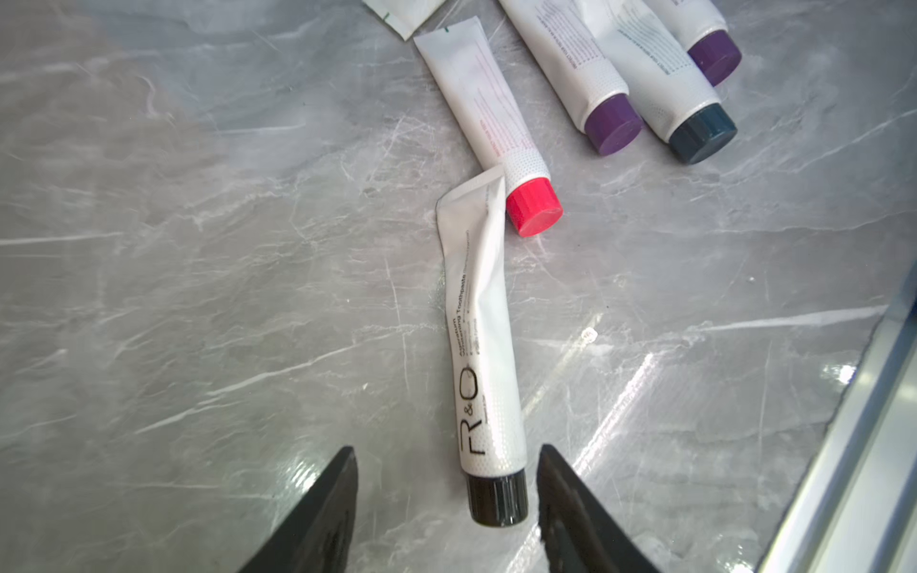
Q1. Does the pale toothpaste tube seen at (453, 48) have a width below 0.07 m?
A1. yes

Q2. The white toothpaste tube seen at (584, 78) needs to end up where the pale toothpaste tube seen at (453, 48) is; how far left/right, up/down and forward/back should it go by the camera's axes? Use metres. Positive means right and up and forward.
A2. -0.081, 0.036, 0.027

